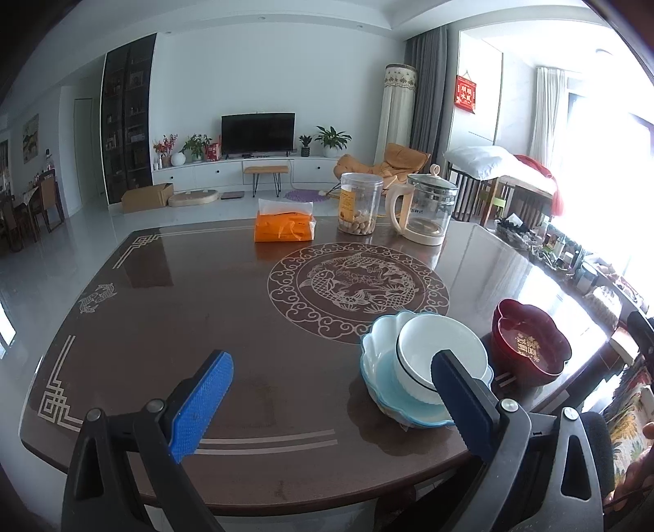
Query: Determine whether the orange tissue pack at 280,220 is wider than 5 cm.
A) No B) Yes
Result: B) Yes
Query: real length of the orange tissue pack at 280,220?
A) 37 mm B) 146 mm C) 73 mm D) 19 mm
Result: B) 146 mm
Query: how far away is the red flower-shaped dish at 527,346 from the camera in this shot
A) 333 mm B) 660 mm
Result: A) 333 mm
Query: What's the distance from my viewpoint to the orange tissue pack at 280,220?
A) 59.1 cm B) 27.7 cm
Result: A) 59.1 cm
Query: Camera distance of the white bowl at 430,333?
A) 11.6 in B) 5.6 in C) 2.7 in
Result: A) 11.6 in
